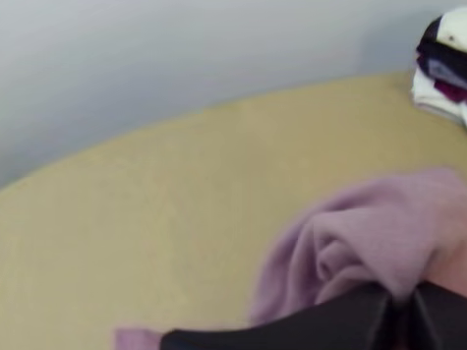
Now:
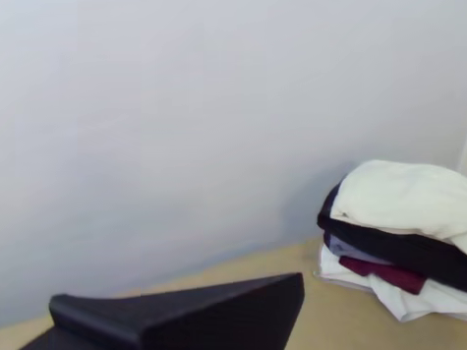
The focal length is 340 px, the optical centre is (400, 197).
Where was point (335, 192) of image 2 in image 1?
[438, 21]
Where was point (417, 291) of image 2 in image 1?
out of view
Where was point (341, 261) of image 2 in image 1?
[436, 85]
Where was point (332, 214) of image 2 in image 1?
[438, 37]
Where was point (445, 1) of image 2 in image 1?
out of view
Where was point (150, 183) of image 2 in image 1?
out of view
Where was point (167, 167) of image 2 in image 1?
out of view
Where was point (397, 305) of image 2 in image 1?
out of view
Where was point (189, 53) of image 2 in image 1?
out of view
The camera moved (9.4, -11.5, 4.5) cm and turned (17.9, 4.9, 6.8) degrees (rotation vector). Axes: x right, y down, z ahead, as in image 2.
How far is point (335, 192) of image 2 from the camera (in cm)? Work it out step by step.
Match in image 1: (438, 21)
Lens distortion: too large to triangulate
Depth ≈ 55.1 cm
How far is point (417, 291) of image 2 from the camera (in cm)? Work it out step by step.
Match in image 1: out of view, so can't triangulate
Depth ≈ 51.8 cm
